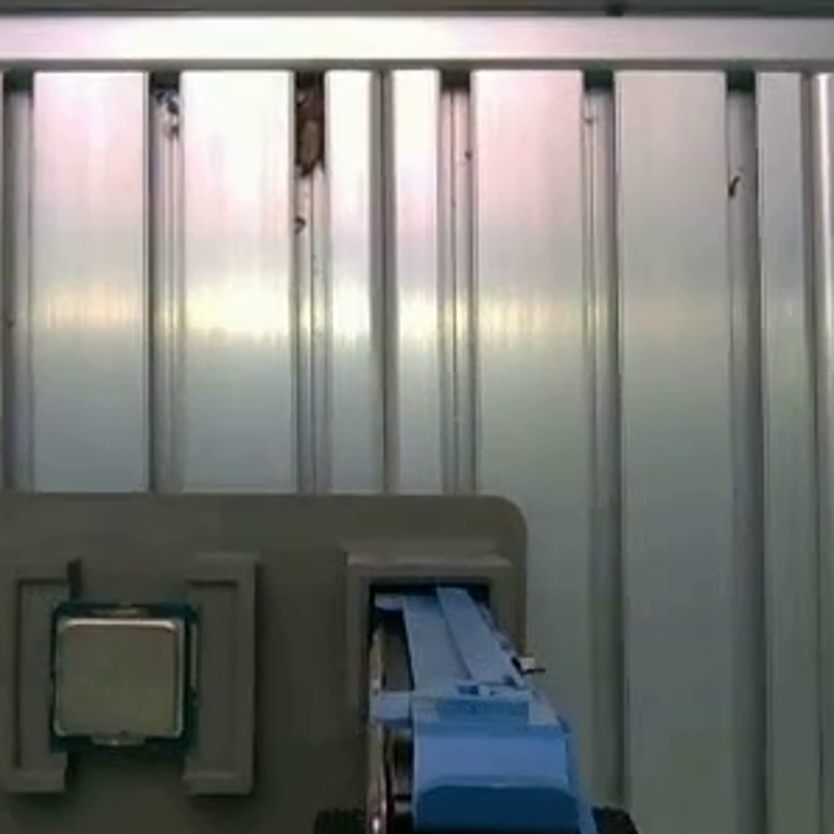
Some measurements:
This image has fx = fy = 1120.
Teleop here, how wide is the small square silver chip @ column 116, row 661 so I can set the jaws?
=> 3.3 centimetres
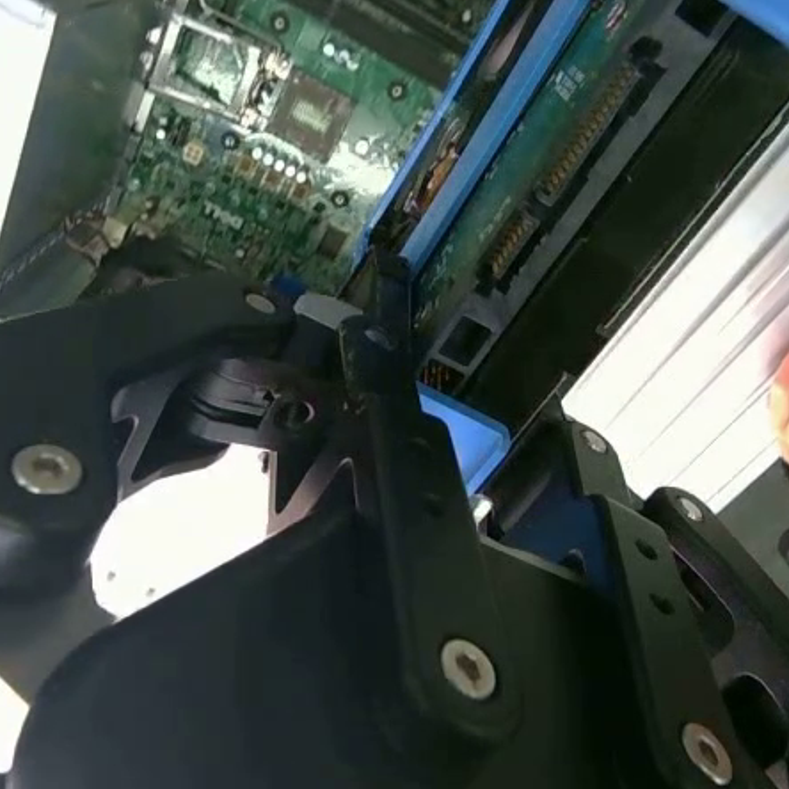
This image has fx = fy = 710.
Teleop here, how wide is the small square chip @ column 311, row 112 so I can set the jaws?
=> 4.2 centimetres
